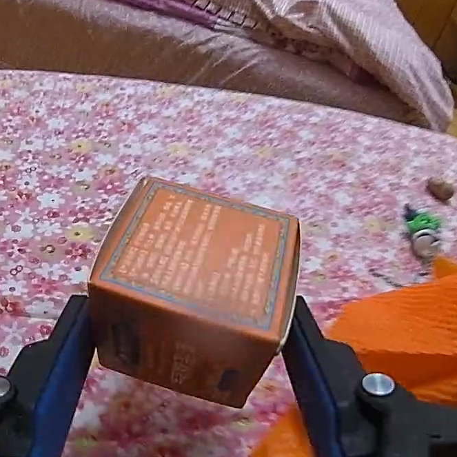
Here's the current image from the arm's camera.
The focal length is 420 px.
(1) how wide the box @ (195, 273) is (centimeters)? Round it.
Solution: 5cm
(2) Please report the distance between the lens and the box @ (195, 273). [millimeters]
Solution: 101mm
